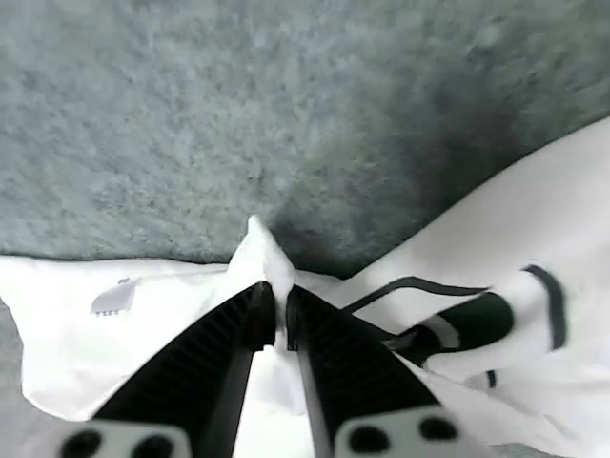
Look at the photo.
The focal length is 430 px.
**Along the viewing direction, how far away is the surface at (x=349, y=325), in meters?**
~0.112m

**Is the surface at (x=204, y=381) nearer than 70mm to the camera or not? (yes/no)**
no

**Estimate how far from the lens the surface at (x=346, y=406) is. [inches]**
~3.3in

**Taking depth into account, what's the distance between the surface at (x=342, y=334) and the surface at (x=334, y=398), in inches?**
~0.9in

